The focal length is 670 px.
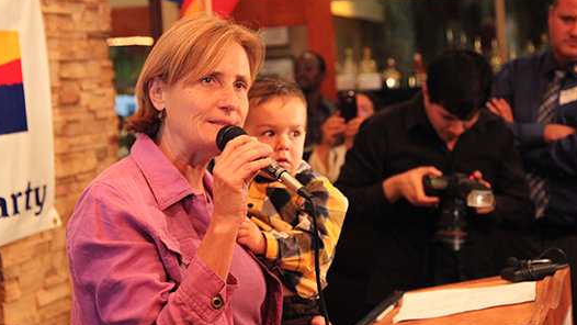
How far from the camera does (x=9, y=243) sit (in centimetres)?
238

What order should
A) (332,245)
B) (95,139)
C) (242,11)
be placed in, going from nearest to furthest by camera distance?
(332,245) < (95,139) < (242,11)

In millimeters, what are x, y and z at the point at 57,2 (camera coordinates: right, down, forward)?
(-944, -652, 2737)

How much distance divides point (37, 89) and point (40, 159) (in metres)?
0.26

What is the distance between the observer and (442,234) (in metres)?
2.44

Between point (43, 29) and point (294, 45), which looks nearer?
point (43, 29)

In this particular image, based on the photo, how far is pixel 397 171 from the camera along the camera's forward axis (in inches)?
105

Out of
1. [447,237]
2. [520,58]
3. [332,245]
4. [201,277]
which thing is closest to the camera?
[201,277]

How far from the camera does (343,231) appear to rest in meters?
3.25

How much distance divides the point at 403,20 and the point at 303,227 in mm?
5372

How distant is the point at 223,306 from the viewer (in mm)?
1249

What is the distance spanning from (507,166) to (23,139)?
6.10 ft

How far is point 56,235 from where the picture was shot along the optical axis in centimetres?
271

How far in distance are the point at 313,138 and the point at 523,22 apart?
8.84 ft

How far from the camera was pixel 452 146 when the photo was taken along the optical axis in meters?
2.67

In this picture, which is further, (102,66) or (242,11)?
(242,11)

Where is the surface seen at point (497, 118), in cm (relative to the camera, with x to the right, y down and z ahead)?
(86, -18, 275)

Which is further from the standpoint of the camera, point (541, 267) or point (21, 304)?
point (21, 304)

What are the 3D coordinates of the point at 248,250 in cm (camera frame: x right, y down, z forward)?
(-10, 22, 165)

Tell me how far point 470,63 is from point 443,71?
0.11 meters

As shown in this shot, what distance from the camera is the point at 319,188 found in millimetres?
1917

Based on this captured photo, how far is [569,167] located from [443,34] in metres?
3.93

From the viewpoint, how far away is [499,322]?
5.43 ft
